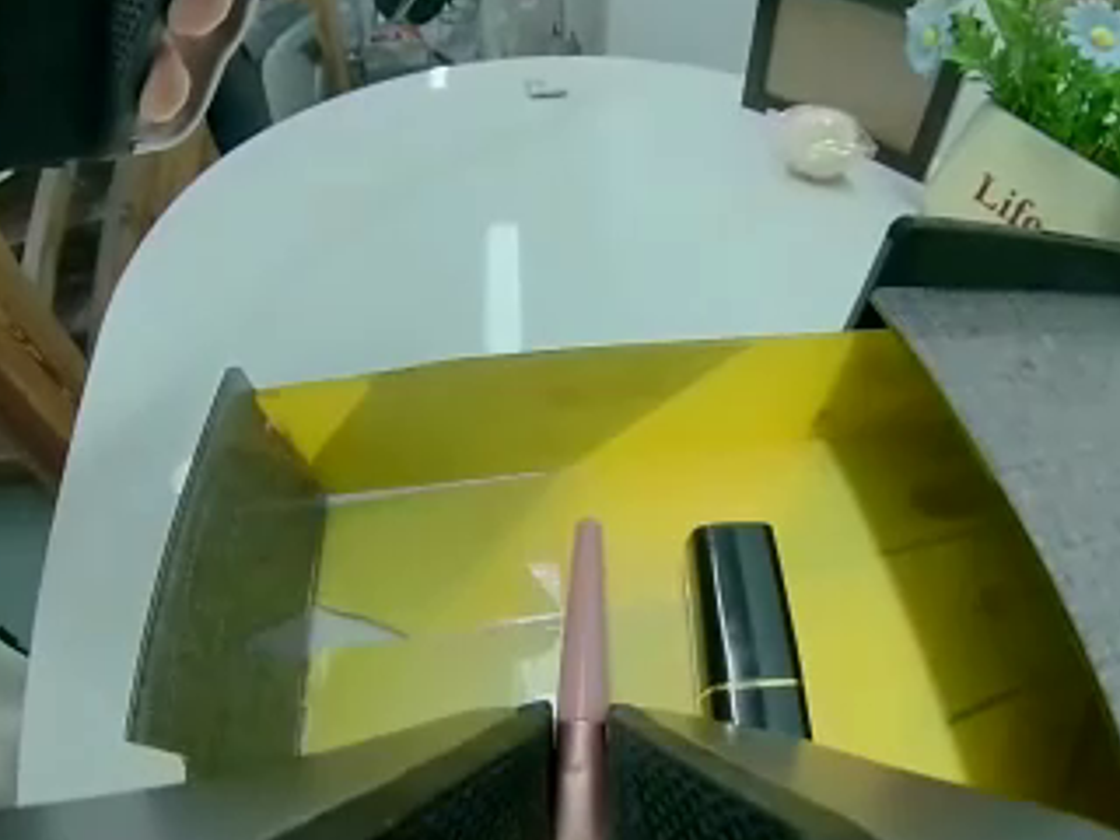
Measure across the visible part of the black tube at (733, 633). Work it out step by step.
Actual size ~ 2.1 cm
Opposite edges: (694, 640), (791, 625)
Apparent size = sqrt((791 - 694)**2 + (640 - 625)**2) = 98 px
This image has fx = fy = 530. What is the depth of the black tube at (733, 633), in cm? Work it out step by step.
Depth = focal length * actual size / apparent size = 530 * 2.1 / 98 = 11.4 cm
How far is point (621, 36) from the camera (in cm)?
168.5
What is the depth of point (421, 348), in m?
0.191
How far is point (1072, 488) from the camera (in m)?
0.082
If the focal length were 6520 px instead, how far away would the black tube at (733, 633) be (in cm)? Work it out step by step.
Depth = focal length * actual size / apparent size = 6520 * 2.1 / 98 = 139.7 cm
